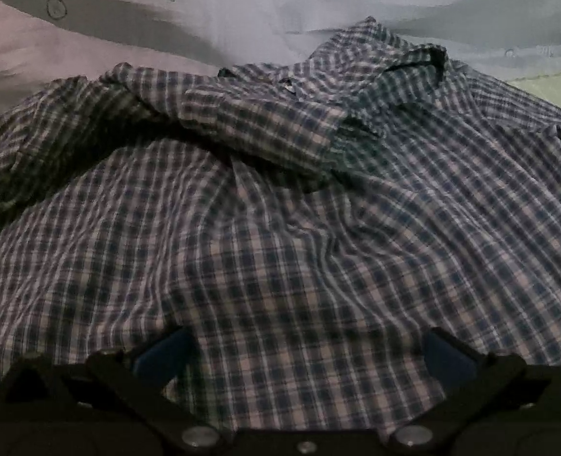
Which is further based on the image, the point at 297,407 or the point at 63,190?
the point at 63,190

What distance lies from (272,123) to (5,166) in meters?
0.21

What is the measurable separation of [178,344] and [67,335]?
0.07m

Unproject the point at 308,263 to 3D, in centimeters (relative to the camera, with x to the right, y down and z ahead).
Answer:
(1.1, 1.4, 14.7)

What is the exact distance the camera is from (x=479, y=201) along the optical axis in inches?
7.29

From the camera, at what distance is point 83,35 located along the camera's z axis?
0.33 m

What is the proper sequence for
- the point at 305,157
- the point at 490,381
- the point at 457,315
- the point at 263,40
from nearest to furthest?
the point at 490,381 → the point at 457,315 → the point at 305,157 → the point at 263,40

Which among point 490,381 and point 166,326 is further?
point 166,326

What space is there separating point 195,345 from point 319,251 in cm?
6.5

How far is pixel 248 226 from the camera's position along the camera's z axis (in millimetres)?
160

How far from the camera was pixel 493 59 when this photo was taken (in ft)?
1.26

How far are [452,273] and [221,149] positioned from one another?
153 millimetres

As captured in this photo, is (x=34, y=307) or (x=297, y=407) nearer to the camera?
(x=297, y=407)

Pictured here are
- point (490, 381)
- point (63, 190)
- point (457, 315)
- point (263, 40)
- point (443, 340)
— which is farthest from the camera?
point (263, 40)

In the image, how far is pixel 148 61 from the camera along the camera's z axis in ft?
1.15

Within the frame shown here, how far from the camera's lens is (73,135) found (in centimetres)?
23.3

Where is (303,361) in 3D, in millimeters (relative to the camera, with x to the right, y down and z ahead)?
(8, 51, 134)

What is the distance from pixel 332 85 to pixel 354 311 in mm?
170

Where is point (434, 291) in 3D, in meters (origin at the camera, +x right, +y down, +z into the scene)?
(0.065, 0.027, 0.143)

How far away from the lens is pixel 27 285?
0.17m

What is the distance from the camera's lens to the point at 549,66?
1.293ft

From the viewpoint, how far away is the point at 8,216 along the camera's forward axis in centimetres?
21.3

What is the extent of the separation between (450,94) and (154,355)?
11.70 inches
